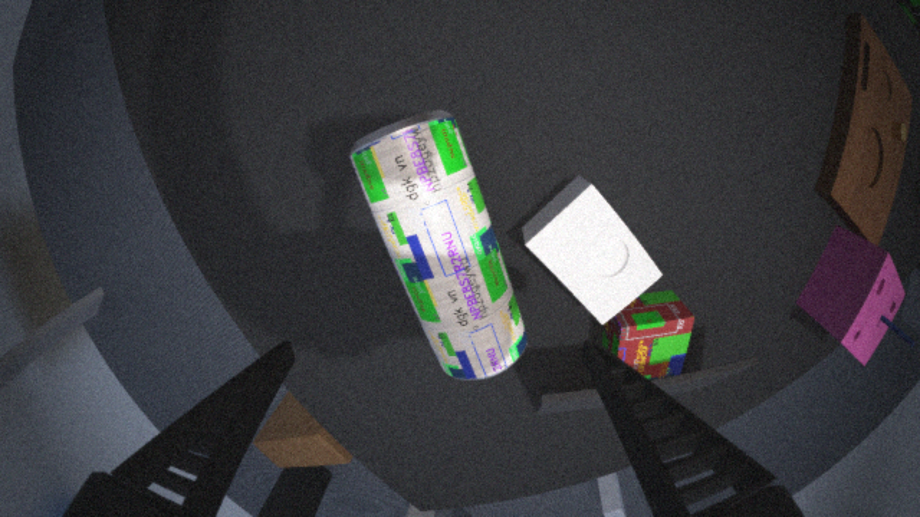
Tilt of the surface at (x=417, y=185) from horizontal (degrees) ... 14
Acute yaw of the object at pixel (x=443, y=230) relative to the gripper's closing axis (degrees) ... 71
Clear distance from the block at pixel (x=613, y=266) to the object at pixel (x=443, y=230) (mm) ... 13
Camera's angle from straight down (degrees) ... 23
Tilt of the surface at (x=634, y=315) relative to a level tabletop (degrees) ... 90
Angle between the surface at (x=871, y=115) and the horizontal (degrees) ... 0
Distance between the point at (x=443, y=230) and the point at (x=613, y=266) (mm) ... 91
